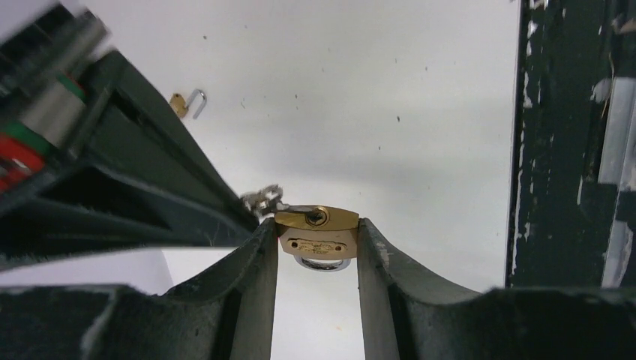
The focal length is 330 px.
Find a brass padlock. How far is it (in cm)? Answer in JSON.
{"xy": [319, 232], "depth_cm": 13.6}
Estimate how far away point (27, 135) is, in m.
0.06
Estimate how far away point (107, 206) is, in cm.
10.2
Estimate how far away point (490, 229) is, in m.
0.28
